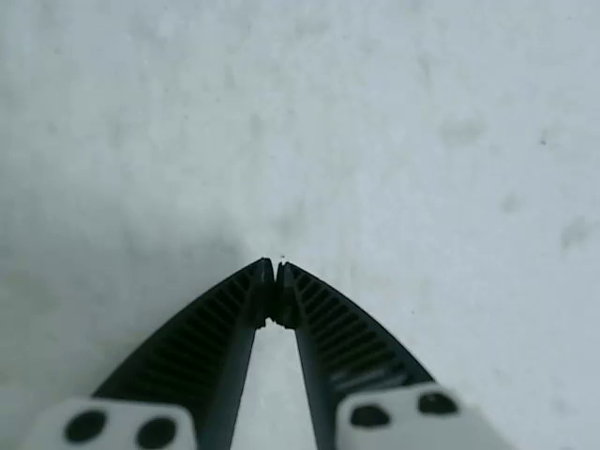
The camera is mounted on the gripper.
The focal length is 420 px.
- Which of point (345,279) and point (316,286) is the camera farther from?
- point (345,279)
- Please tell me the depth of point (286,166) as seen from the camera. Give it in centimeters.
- 16.9 centimeters
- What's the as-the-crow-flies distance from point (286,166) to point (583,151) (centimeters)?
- 15.2 centimeters
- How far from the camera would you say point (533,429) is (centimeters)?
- 20.5 centimeters
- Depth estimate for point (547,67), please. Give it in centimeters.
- 20.6 centimeters
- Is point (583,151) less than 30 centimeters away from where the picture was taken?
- yes
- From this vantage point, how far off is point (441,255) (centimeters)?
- 19.0 centimeters
